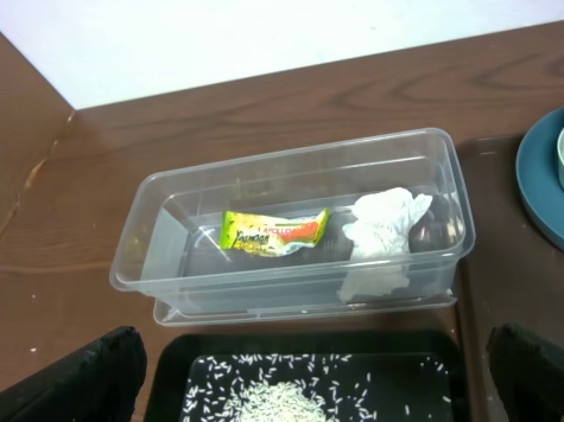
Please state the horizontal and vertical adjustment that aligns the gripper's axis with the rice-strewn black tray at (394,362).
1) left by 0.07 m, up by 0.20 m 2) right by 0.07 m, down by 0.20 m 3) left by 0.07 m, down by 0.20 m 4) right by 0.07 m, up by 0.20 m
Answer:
2
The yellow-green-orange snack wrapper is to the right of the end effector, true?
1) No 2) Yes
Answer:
1
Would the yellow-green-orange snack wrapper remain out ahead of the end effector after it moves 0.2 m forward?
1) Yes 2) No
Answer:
1
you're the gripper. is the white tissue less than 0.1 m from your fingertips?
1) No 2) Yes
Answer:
1
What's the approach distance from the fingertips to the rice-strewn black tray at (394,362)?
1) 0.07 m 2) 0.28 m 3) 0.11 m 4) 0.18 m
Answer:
4
